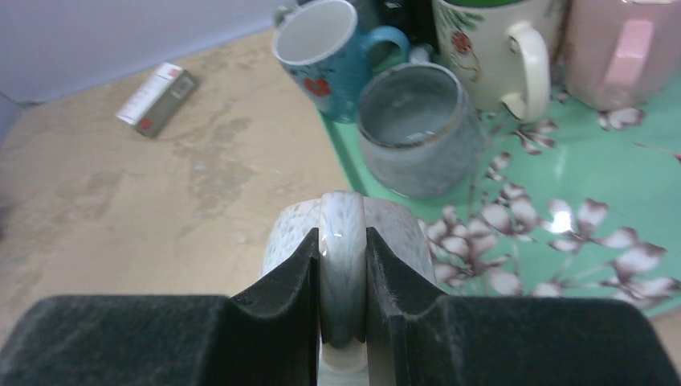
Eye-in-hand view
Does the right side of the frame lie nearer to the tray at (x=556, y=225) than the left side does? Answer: yes
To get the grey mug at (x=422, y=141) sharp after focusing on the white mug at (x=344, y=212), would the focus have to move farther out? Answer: yes
